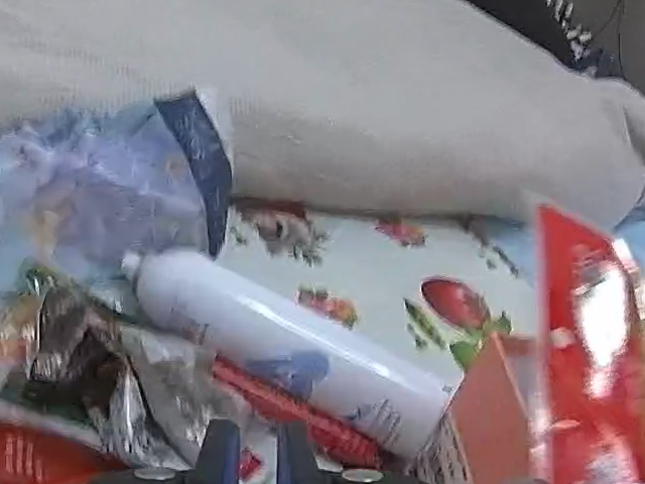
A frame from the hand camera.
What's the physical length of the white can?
23.3 centimeters
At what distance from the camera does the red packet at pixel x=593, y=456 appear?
17.0 centimeters
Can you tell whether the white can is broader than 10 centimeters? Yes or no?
No
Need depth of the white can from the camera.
47.0 centimeters
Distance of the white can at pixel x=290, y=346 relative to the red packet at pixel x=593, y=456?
30.7 centimeters
